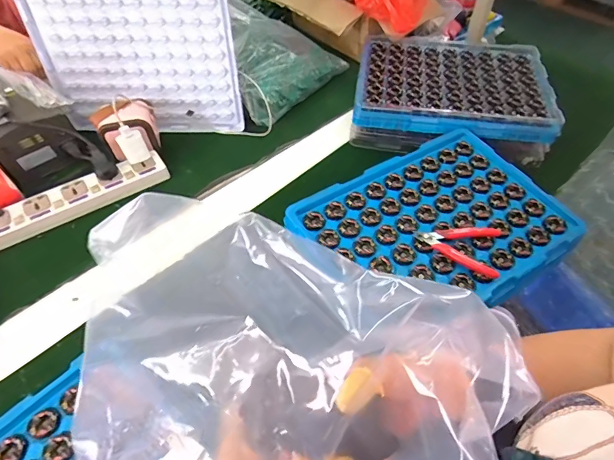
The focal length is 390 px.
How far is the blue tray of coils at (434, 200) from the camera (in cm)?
58.4
